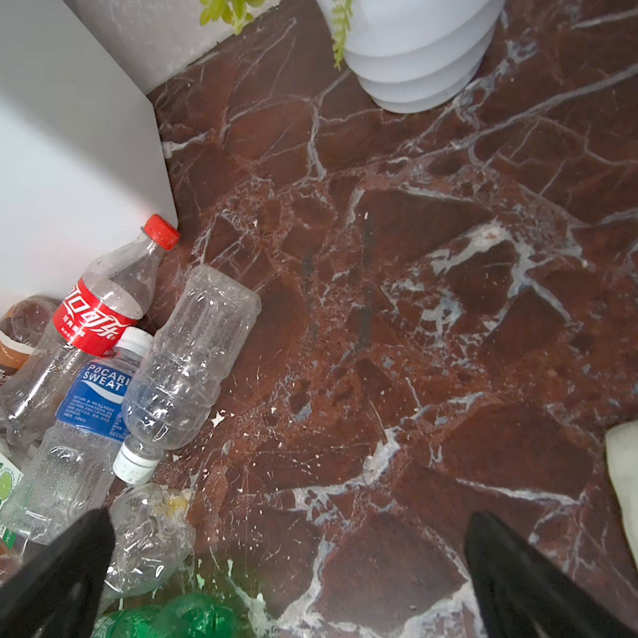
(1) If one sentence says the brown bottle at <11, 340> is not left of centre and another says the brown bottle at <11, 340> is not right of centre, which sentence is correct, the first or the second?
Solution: the second
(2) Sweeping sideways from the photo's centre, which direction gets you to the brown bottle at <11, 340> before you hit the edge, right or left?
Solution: left
